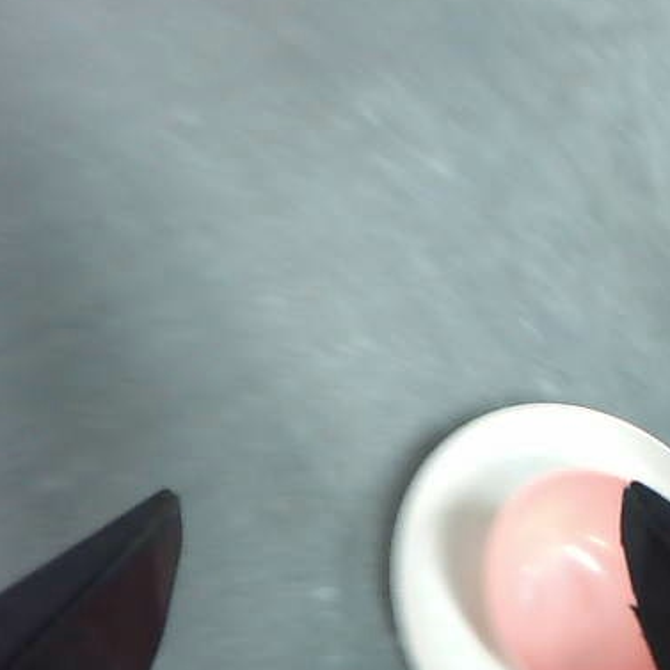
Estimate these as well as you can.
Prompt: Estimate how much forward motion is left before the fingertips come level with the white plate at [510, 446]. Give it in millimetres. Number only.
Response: 306

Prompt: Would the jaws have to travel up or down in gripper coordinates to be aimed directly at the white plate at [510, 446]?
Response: down

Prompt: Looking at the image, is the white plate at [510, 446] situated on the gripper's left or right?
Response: right

